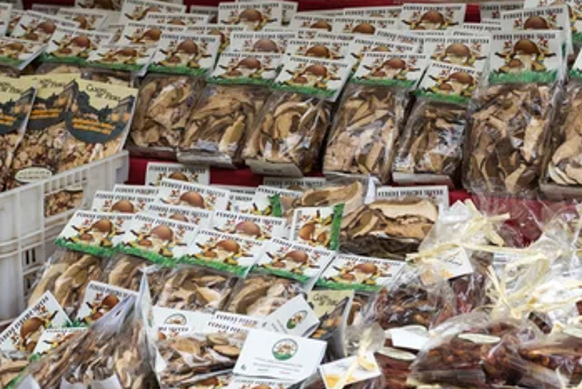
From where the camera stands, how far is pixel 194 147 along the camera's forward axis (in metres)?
3.31

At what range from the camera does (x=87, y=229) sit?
3028 millimetres

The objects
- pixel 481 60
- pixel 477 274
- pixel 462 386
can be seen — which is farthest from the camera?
pixel 481 60

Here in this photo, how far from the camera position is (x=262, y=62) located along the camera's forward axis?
3417 millimetres

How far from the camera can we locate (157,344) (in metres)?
2.65

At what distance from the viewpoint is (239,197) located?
312 centimetres

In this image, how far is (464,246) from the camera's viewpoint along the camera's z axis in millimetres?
2646

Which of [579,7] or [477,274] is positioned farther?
[579,7]

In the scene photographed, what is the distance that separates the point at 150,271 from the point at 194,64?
73cm

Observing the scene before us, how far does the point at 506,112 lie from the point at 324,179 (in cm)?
39

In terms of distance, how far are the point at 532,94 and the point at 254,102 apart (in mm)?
612

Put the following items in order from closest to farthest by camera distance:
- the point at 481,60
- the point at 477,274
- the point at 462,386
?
the point at 462,386 < the point at 477,274 < the point at 481,60

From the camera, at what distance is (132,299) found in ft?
8.56

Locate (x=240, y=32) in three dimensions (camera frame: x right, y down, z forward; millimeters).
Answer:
(-110, -356, 3495)

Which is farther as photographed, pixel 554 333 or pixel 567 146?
pixel 567 146

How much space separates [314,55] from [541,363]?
1.34 metres

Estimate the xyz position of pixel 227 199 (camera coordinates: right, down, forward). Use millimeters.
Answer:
(-123, 10, 3106)

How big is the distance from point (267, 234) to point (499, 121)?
0.52 m

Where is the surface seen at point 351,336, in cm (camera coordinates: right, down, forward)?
(9, 22, 251)

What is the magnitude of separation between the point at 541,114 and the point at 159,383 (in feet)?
3.22

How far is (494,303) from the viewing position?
249cm

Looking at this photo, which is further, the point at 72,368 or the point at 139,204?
the point at 139,204

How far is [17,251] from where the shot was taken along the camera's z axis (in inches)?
122
